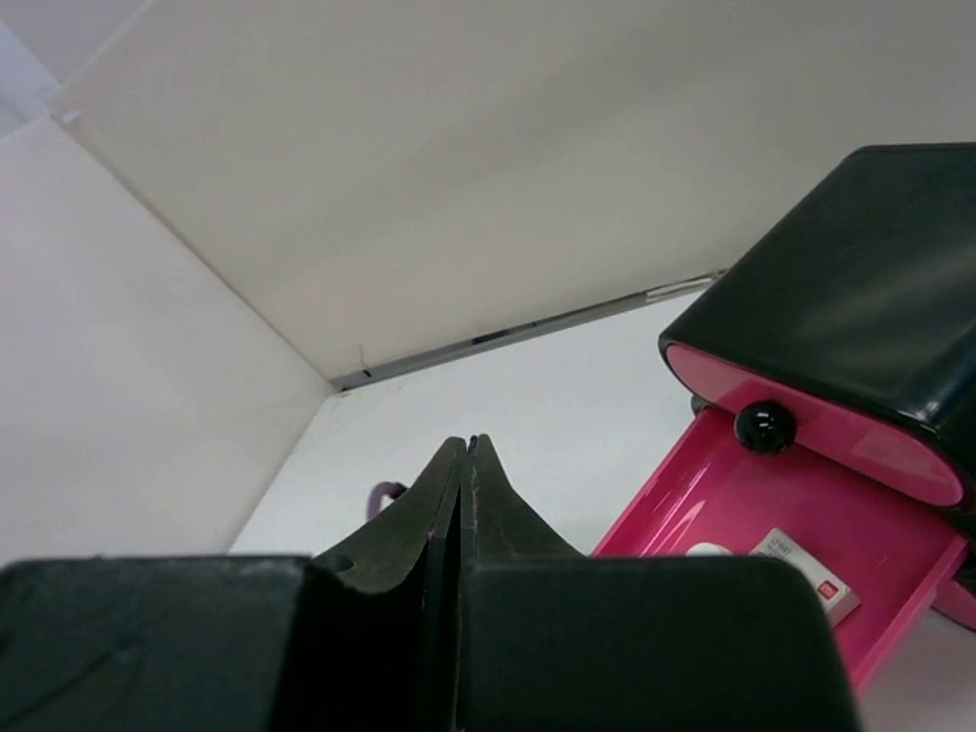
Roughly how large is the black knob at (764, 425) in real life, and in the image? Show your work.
Real size ≈ 2.7 cm
Endpoints: (764, 401), (764, 453)
Apparent size = 453 − 401 = 52 px
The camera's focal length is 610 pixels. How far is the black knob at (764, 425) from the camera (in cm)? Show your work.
Depth = focal length × real size / apparent size = 610 × 2.7 / 52 = 31.7 cm
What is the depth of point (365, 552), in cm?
7.8
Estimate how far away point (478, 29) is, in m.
0.611
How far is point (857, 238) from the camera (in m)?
0.333
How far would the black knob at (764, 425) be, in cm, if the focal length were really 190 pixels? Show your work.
Depth = focal length × real size / apparent size = 190 × 2.7 / 52 = 9.9 cm
